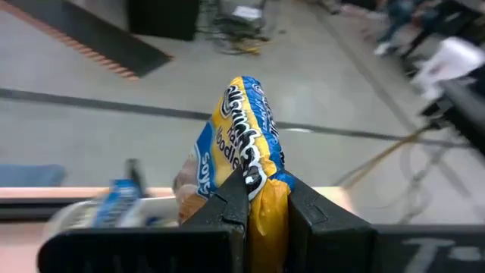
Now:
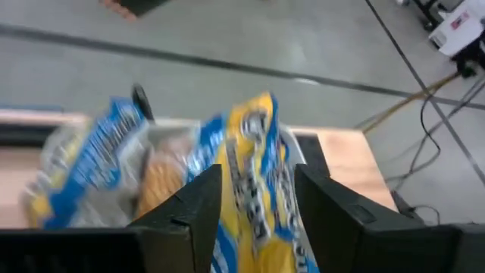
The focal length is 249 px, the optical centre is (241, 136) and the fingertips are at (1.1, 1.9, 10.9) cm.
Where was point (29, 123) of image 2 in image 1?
[36, 200]
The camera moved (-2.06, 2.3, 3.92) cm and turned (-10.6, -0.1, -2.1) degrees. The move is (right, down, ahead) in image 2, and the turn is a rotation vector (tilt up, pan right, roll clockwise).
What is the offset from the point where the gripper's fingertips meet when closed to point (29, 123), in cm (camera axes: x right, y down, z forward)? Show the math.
Match in image 1: (36, 200)
Lens distortion: small
Corrected for the turn = (36, 200) rotated by (10.6, 0.1, 2.1) degrees = (41, 145)
Shift in y = 145 − 123 = 22 px
Pixels from centre = 145 − 136 = 9 px
Depth = (focal length × move down − pixels from centre × move ahead) / shift = (249 × 2.3 − 9 × 3.92) / 22 = (572.7 − 35.28) / 22 = 537.42 / 22 = 24.4 cm
Right of the camera ≈ -21.1 cm
Down from the camera ≈ -1.2 cm
Offset = (right, down, depth) − fingertips = (-21.1, -1.2, 24.4) − (1.1, 1.9, 10.9) = (-22.2, -3.1, 13.5) cm
Between the fingers? no
